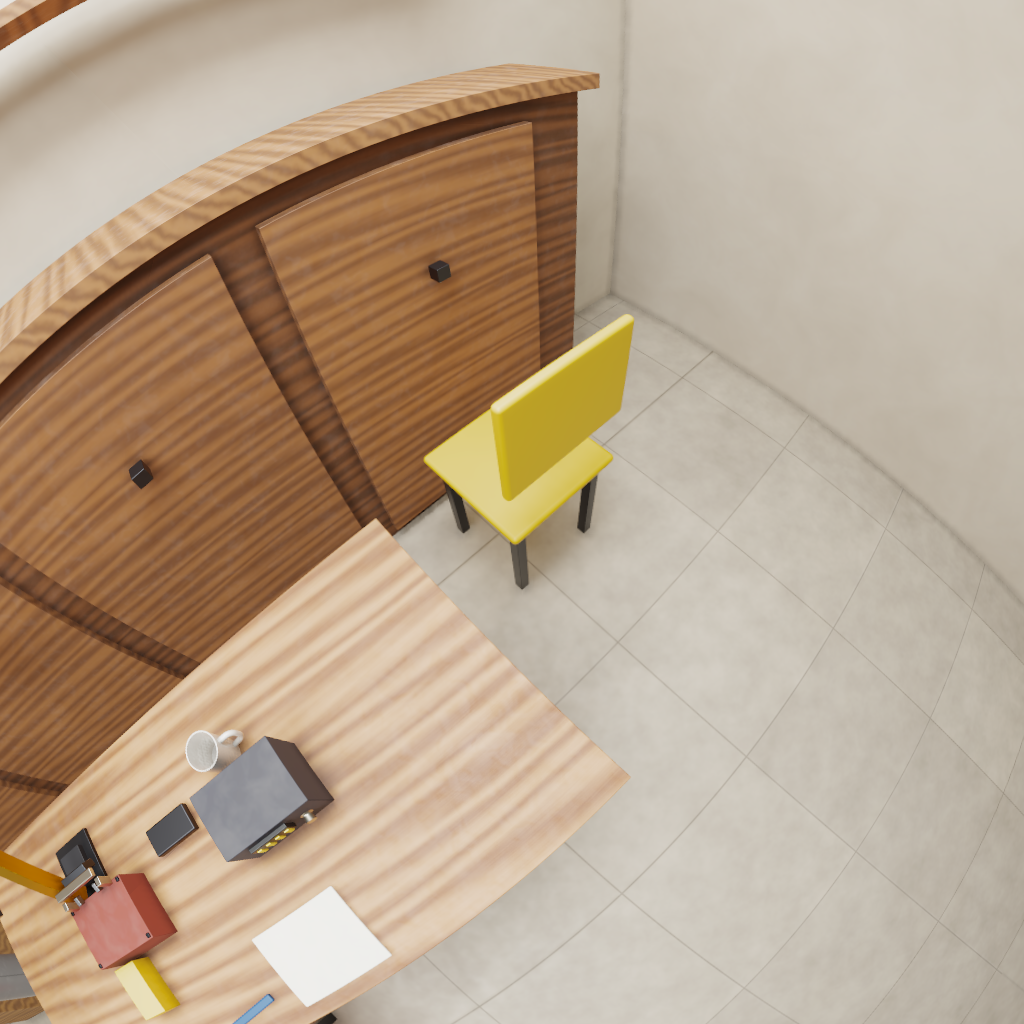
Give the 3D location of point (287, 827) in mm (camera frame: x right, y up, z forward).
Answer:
(-351, -493, 609)

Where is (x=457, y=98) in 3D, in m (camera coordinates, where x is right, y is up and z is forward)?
(-0.123, 0.930, 0.836)

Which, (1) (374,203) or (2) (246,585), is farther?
(2) (246,585)

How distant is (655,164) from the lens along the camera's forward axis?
1797mm

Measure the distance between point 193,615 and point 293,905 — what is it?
965 mm

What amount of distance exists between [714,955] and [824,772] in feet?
2.36

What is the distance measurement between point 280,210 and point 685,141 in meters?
1.74

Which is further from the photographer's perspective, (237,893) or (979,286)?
(979,286)

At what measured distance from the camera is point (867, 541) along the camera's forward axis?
5.656ft

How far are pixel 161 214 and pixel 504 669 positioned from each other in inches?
42.27

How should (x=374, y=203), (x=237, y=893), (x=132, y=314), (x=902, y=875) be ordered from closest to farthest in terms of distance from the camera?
(x=237, y=893) → (x=132, y=314) → (x=374, y=203) → (x=902, y=875)

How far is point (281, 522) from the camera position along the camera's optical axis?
1348mm

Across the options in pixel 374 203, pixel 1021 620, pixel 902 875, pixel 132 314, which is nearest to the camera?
pixel 132 314

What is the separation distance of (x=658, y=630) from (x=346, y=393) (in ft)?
4.10

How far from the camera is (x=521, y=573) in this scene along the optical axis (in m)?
1.61

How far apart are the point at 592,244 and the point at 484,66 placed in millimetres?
1164

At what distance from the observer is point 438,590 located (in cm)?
91.2

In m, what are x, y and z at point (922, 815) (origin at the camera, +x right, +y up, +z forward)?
(1.512, -1.118, 1.126)

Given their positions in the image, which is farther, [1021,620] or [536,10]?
[1021,620]

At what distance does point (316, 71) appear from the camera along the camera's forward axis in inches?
34.98

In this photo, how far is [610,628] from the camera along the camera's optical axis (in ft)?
5.38

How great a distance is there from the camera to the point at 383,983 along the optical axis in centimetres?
102.7

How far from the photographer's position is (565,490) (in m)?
1.40
